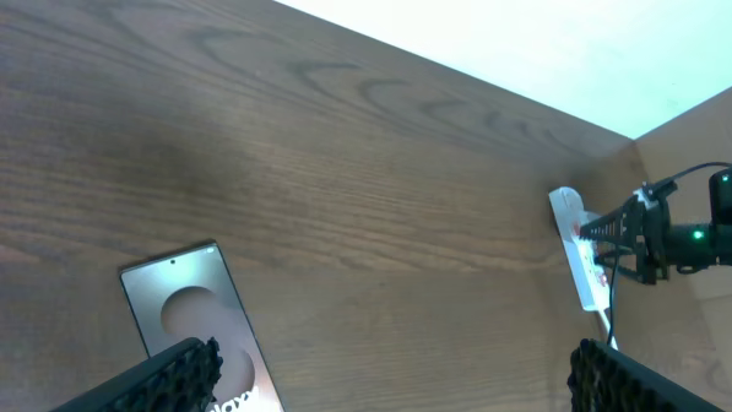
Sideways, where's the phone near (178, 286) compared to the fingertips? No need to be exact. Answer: Roughly 17 cm to the left.
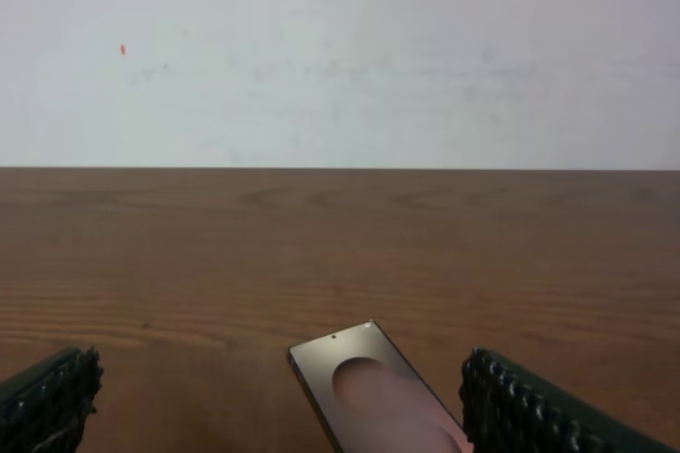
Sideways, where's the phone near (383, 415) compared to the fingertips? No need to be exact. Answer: Roughly 6 cm to the right.
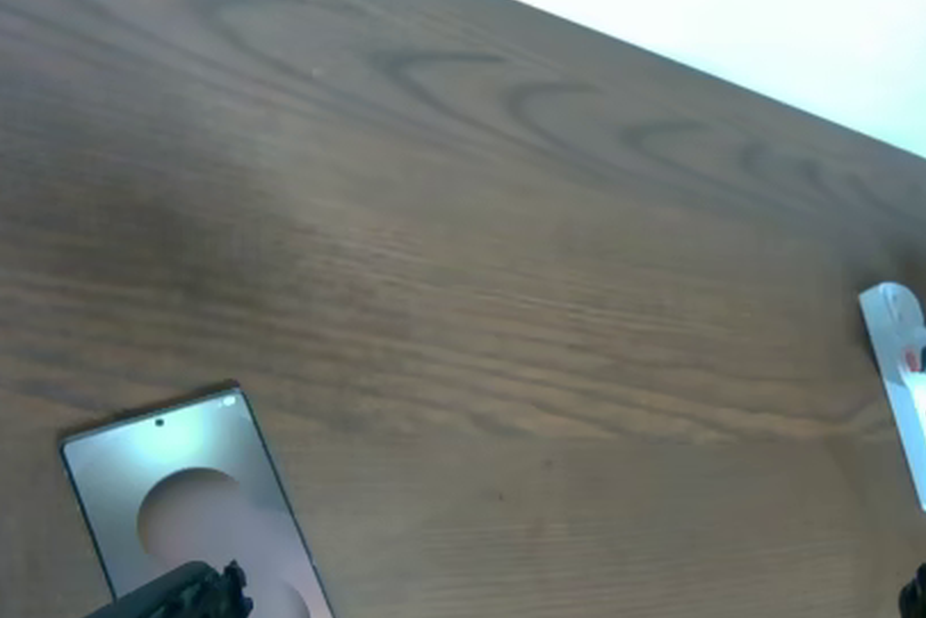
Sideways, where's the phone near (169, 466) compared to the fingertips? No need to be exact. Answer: Roughly 17 cm to the left.
